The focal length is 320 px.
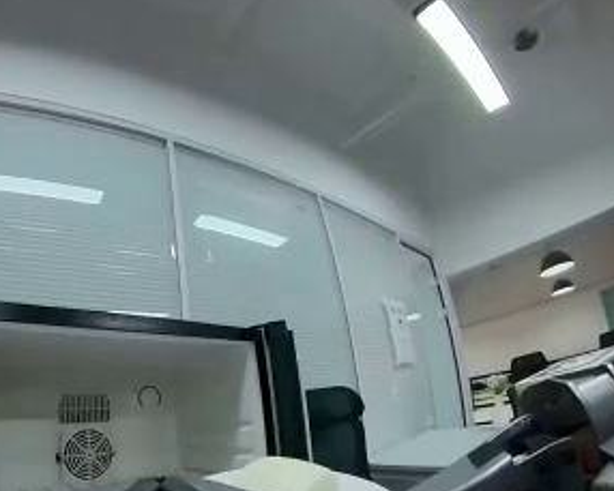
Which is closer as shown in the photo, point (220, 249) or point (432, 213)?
point (220, 249)

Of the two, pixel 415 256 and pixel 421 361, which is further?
pixel 415 256

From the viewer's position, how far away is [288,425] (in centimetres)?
39.1

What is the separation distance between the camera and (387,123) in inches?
136.96

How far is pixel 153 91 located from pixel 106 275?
1.195m

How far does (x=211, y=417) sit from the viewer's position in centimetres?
43.6

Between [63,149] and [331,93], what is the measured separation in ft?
8.625

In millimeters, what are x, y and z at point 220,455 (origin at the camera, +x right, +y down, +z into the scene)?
(-106, 310, 407)

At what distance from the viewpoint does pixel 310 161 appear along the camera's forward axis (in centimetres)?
249.5

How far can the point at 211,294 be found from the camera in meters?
1.245

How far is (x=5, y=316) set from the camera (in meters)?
0.196

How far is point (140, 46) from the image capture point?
178.1 centimetres

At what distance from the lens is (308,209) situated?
7.041 feet

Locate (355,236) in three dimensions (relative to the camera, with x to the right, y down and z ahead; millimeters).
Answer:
(339, -62, 2472)

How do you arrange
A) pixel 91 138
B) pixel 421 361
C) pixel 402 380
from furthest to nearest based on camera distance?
pixel 421 361, pixel 402 380, pixel 91 138

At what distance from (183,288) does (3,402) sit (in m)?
0.893

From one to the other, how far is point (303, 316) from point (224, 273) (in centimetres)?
49.0

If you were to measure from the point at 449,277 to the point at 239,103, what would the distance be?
284.8cm

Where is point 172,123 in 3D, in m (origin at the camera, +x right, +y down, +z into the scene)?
(-0.638, -0.666, 1.600)

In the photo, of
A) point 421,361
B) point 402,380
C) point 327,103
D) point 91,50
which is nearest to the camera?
point 91,50

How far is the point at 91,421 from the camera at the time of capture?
363 millimetres

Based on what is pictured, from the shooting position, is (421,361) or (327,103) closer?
(421,361)

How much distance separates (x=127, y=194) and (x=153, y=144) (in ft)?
1.220
